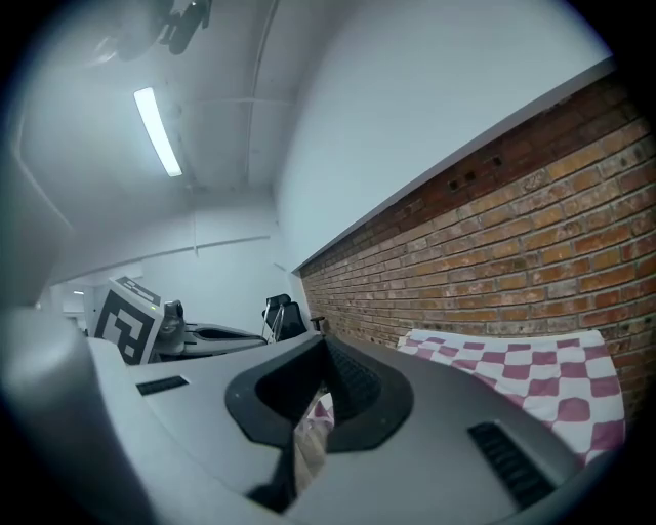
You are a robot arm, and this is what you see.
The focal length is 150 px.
Depth of the point at (285, 163) from the viewer?
Estimated at 1.758 meters.

At what distance from the camera does the point at (343, 142) appear?
Somewhere near 0.782 meters.

Need the farther of the point at (462, 196) and the point at (326, 344) from the camera.
The point at (462, 196) is further away.

What's the camera depth reading for the point at (403, 324)?
Roughly 0.827 meters.

What's the depth to the point at (375, 228)?
I'd say 0.909 meters.

